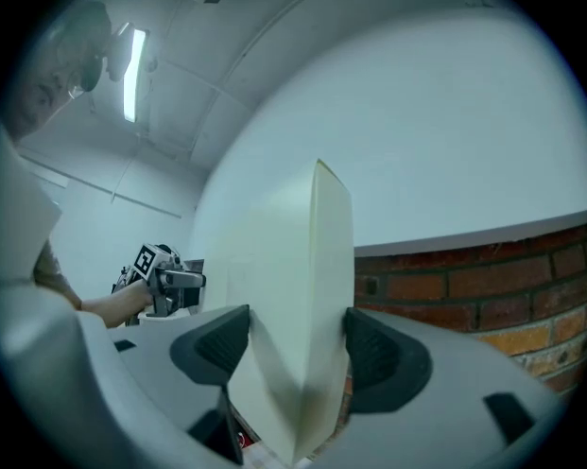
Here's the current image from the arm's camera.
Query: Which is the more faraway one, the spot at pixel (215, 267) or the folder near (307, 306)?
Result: the spot at pixel (215, 267)
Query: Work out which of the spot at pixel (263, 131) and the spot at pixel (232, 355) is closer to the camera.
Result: the spot at pixel (232, 355)
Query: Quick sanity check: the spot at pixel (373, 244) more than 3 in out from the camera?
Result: yes
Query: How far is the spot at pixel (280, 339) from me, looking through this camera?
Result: 2.8 in
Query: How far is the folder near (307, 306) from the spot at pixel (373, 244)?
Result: 5.2 in
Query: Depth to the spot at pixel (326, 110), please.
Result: 12.8 in
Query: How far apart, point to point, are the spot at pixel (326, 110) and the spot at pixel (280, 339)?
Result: 19.7 in
